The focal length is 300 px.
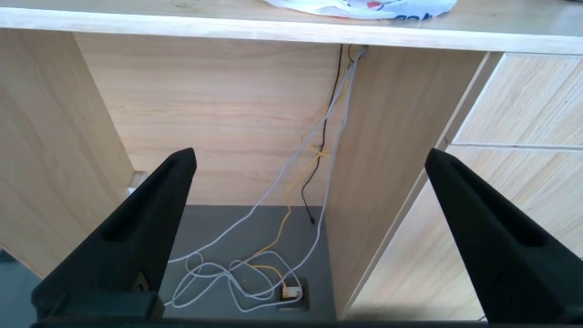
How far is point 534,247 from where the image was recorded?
83 mm

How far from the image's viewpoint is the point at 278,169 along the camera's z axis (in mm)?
1104

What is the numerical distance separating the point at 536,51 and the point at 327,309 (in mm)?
931

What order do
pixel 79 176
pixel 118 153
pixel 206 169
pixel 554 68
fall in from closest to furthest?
pixel 554 68, pixel 79 176, pixel 118 153, pixel 206 169

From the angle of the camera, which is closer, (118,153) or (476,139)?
(476,139)

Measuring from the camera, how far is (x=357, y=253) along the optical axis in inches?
30.88

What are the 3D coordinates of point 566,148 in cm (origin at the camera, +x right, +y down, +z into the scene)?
(36.5, -2.9, 40.5)

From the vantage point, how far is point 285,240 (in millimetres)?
1153

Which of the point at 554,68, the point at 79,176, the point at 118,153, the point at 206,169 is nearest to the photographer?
the point at 554,68

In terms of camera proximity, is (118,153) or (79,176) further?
(118,153)

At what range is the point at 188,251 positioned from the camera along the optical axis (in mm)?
1116

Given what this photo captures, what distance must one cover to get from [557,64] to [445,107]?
0.115 m

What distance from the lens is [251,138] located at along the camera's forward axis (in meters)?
1.005

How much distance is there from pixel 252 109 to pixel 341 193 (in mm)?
372

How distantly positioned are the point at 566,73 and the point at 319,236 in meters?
0.934

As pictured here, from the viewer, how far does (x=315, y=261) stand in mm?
1111

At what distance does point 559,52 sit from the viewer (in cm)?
30.9

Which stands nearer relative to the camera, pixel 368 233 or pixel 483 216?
pixel 483 216

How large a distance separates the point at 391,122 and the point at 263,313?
75.6 cm

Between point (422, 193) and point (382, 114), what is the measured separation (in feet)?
0.708

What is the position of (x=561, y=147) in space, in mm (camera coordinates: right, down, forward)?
(358, -30, 404)

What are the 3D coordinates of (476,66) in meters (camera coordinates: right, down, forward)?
(0.211, -0.117, 0.344)

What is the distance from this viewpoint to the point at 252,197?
121.9cm
